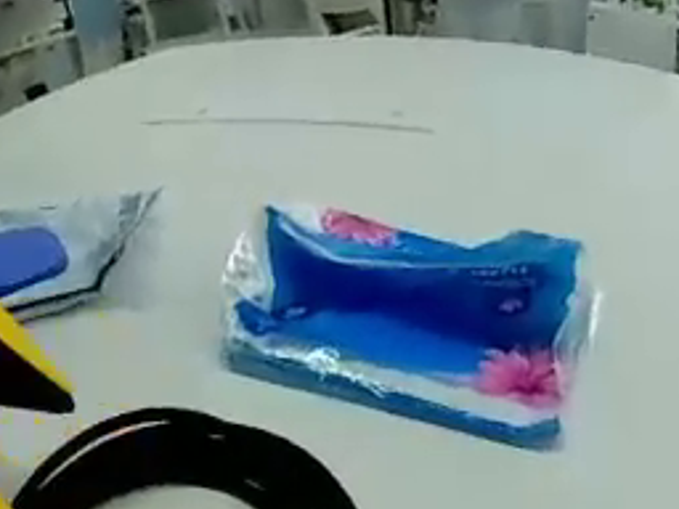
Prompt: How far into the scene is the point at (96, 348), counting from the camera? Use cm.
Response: approx. 22.1 cm

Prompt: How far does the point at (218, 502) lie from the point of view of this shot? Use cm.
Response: approx. 15.1 cm

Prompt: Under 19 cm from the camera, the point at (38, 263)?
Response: no

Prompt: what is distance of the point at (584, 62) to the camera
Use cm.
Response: approx. 82.1 cm

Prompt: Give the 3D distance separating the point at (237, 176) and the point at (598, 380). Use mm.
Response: approx. 275 mm

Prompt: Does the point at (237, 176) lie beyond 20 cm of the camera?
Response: yes

